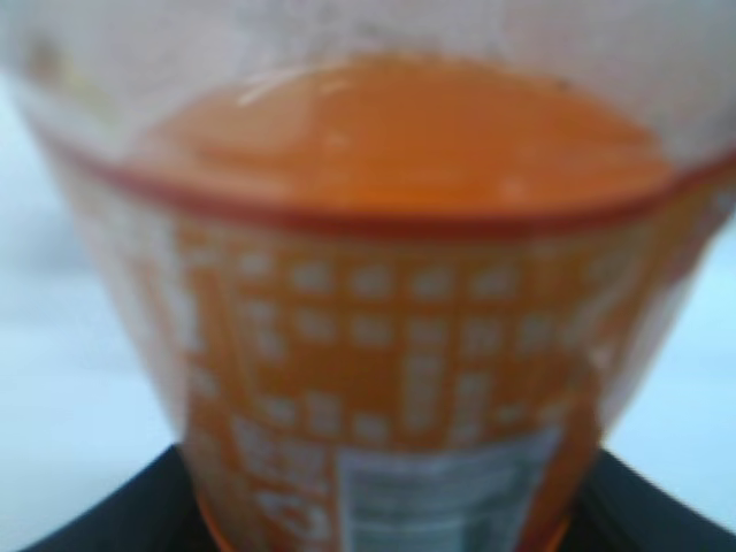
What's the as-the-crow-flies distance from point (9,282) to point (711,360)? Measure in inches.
10.5 in or so.
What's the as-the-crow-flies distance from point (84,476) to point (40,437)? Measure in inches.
0.9 in or so.
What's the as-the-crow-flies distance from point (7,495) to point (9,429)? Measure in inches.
0.9 in or so.
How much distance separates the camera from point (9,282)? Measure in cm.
Roughly 23.3 cm.
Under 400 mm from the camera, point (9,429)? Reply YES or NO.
YES
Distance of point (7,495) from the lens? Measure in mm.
It's about 169 mm away.
